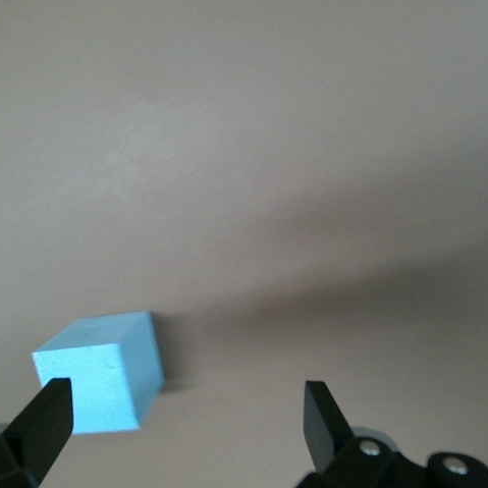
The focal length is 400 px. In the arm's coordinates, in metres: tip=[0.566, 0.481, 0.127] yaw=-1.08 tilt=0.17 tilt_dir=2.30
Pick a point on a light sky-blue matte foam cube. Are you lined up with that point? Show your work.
Light sky-blue matte foam cube: pixel (107, 355)
Where the gripper would land: (230, 298)
Error right in the picture ≈ -0.067 m
Error up in the picture ≈ -0.017 m
Picture right, in the arm's axes = (cos(yaw), sin(yaw)) = (cos(-1.08), sin(-1.08)) = (0.471, -0.882)
Picture up, in the arm's axes = (-sin(yaw), cos(yaw)) = (0.882, 0.471)
Move = error right · picture right + error up · picture up = -0.067 · (0.471, -0.882) + (-0.017) · (0.882, 0.471) = (-0.047, 0.051) m
Goal = tip + move = (0.566, 0.481) + (-0.047, 0.051) = (0.519, 0.532) m
Length of the move = √((-0.047)² + 0.051²) = 0.069 m
Lined up (within 0.02 m)? 0.069 ≥ 0.02, so no
